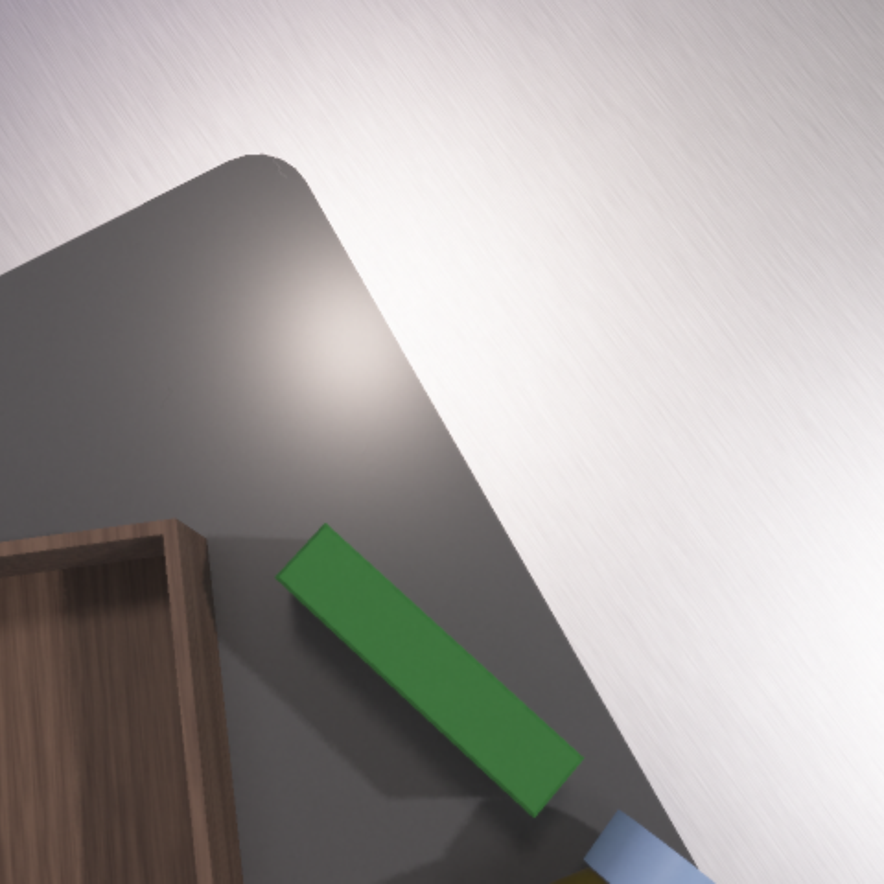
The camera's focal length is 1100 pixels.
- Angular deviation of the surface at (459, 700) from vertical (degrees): 90
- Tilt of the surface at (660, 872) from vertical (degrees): 70
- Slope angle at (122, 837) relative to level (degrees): 0
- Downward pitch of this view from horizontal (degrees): 78
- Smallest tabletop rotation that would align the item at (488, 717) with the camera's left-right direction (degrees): 42
